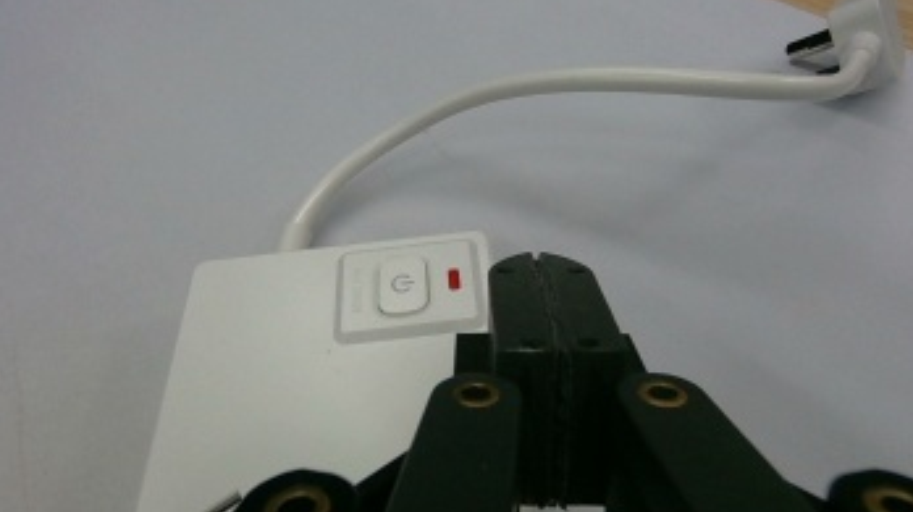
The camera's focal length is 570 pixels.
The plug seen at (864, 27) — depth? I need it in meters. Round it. 0.20 meters
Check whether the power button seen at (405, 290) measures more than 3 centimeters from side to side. no
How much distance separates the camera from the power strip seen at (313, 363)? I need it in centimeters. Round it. 14 centimeters
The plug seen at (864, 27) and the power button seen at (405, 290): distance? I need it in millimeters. 186 millimeters
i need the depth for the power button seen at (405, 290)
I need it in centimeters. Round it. 15 centimeters
